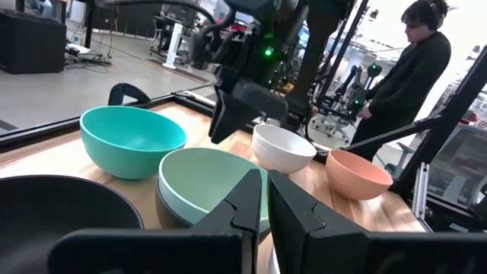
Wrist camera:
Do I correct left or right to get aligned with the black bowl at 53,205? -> left
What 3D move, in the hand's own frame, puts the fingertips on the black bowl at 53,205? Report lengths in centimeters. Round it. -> left 19 cm, then down 8 cm, then forward 9 cm
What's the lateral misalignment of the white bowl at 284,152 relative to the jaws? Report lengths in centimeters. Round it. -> right 7 cm
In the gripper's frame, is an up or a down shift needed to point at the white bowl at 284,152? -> down
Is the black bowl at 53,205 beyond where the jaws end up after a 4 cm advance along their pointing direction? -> yes
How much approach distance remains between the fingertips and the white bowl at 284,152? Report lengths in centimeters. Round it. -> ~36 cm
